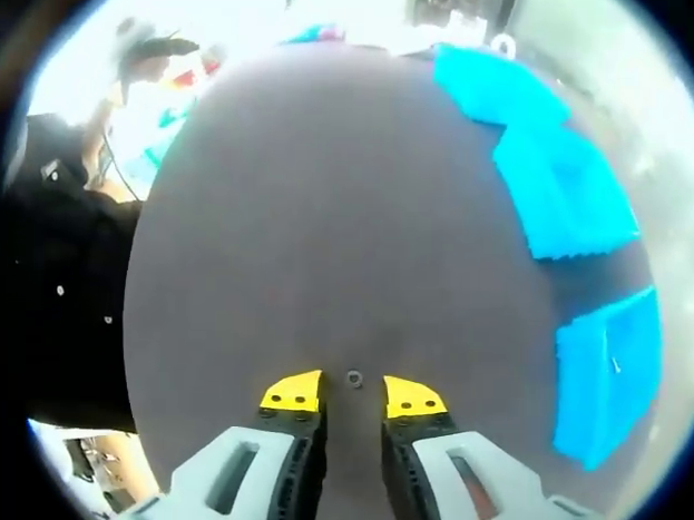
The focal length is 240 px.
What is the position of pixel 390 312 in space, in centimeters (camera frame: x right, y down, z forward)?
(2.5, 3.0, 13.2)

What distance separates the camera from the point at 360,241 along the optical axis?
148 millimetres

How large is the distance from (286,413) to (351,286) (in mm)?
84

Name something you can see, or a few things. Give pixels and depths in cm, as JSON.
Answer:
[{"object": "nut", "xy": [354, 379], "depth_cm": 12.0}]

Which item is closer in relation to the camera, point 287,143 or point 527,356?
point 527,356

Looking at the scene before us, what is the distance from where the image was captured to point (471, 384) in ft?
0.374

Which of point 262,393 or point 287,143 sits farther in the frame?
point 287,143

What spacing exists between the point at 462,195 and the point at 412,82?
0.176 meters

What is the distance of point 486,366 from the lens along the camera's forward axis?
117mm

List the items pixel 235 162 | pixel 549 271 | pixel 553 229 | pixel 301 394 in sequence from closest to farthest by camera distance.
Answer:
pixel 301 394 < pixel 553 229 < pixel 549 271 < pixel 235 162

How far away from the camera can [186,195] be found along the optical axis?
17.1 cm

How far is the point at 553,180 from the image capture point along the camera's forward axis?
0.105 m

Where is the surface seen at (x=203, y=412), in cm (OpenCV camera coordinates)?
(-9.9, 10.1, 11.2)

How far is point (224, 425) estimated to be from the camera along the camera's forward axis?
110 mm

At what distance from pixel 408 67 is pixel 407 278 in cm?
29.6

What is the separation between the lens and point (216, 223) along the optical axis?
158 mm

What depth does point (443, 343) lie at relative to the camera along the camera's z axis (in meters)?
0.124

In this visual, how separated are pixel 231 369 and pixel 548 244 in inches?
8.98
